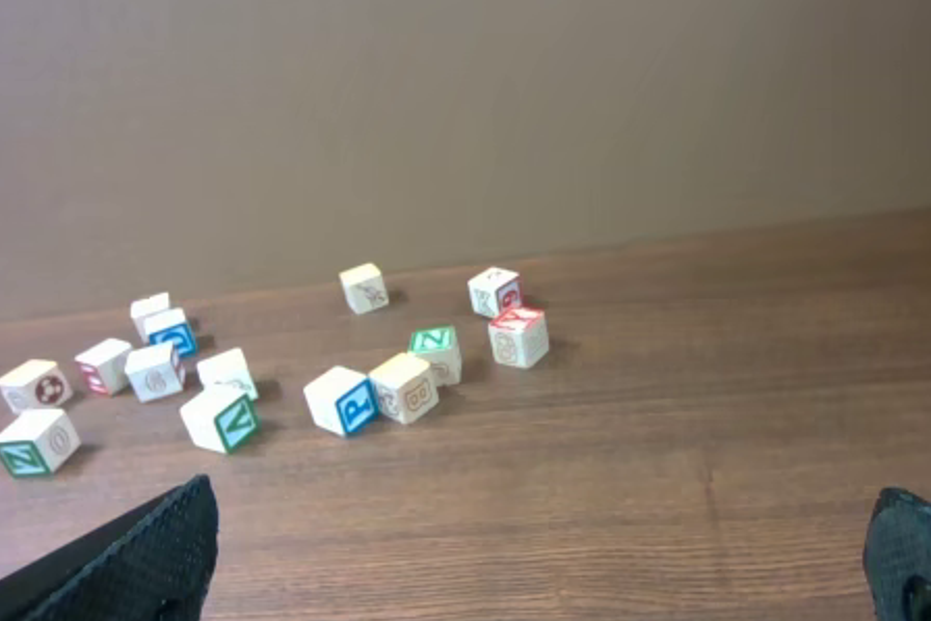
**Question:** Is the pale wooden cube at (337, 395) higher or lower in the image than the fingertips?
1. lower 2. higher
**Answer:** 2

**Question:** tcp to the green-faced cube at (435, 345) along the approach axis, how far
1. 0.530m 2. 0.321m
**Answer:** 2

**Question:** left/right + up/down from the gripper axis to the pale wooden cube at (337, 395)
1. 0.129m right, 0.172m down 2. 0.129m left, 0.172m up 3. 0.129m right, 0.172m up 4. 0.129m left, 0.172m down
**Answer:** 4

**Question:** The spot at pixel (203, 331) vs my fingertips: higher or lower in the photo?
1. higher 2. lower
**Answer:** 1

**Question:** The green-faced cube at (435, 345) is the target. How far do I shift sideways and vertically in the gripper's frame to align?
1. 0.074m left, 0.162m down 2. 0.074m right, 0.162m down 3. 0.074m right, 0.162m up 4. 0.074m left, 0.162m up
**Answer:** 1

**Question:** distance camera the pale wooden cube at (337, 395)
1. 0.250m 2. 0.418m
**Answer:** 2

